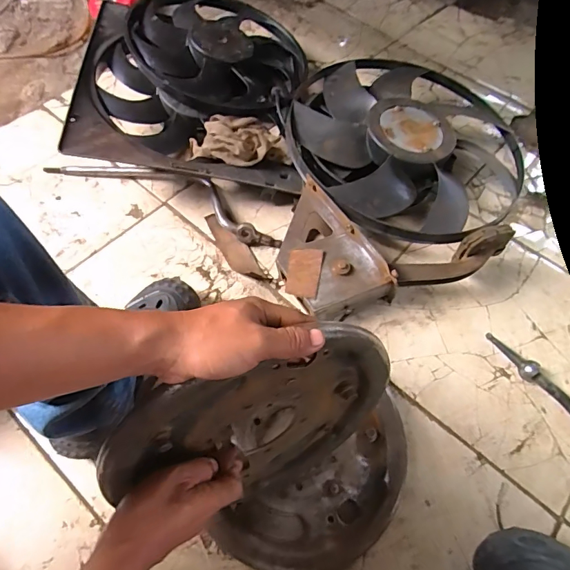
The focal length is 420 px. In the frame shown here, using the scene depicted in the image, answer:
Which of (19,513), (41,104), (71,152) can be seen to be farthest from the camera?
(41,104)

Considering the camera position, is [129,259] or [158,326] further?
[129,259]

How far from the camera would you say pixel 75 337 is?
0.26m

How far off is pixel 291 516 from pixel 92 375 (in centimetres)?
37.5

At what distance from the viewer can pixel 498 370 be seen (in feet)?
2.14

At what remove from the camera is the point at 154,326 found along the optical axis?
0.28m

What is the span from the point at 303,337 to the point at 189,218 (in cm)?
51.7

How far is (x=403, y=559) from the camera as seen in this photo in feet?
1.74

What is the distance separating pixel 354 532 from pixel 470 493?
173 mm

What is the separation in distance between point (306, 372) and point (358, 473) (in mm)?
245

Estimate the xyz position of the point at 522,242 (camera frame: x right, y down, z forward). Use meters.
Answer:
(0.437, -0.078, 0.770)

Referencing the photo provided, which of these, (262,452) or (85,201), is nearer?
(262,452)

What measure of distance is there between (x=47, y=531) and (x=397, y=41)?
1169 millimetres

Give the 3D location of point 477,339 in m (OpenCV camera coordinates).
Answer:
(0.309, 0.087, 0.674)

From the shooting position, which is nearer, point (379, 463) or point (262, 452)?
point (262, 452)

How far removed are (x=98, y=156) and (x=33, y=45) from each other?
562mm

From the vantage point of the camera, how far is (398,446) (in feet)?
1.84

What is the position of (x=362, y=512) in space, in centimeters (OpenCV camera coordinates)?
(9.9, 29.0, 53.3)

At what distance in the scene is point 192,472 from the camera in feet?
1.19

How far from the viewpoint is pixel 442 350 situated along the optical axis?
666 mm

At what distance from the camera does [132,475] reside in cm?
35.7

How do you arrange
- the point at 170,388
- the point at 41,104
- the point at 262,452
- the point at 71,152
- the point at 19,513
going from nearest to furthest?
the point at 170,388 → the point at 262,452 → the point at 19,513 → the point at 71,152 → the point at 41,104

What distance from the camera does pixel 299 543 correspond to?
51.4 cm
